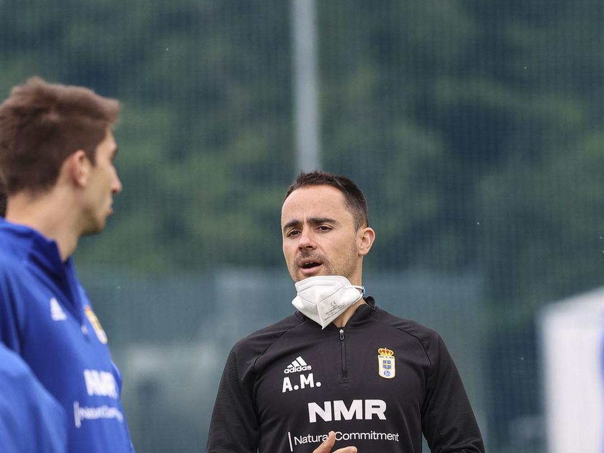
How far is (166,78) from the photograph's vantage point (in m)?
62.6

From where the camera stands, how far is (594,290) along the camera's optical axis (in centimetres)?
6201

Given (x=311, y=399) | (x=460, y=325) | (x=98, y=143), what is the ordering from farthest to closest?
(x=460, y=325)
(x=311, y=399)
(x=98, y=143)

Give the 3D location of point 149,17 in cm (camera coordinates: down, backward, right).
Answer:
(-349, -6265, -255)

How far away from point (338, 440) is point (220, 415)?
549 millimetres

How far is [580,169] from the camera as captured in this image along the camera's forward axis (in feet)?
205

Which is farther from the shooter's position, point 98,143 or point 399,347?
point 399,347

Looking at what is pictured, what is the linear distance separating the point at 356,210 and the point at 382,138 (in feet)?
159

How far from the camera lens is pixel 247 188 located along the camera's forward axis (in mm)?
61102

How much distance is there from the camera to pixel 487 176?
62289 millimetres

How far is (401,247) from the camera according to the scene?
193 ft

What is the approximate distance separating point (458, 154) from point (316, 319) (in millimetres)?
50529

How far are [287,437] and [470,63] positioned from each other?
5204 cm

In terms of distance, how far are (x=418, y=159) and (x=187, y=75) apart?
4.20 meters

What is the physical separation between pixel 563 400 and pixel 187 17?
9683 millimetres

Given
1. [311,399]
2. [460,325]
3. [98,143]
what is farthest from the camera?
[460,325]

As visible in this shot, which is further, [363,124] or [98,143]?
[363,124]

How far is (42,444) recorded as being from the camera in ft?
24.1

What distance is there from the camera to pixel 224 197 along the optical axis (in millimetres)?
61390

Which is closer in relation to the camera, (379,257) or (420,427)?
(420,427)

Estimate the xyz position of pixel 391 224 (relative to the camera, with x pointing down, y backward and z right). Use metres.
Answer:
(-0.04, -58.78, 1.41)

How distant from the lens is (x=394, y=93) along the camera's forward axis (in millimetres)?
61452

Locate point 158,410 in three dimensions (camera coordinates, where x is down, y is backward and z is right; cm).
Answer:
(256, -5212, -200)
